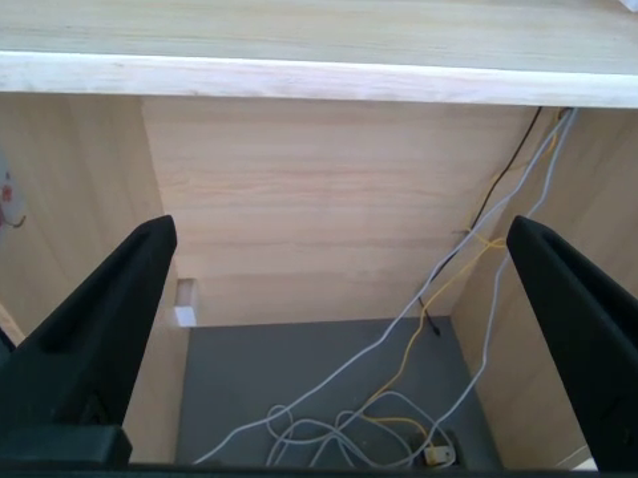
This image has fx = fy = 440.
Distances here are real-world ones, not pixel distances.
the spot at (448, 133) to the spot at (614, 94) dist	25.1 inches
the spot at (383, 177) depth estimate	35.0 inches
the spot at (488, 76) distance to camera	8.0 inches
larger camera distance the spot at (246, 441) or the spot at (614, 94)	the spot at (246, 441)
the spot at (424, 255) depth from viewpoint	42.3 inches
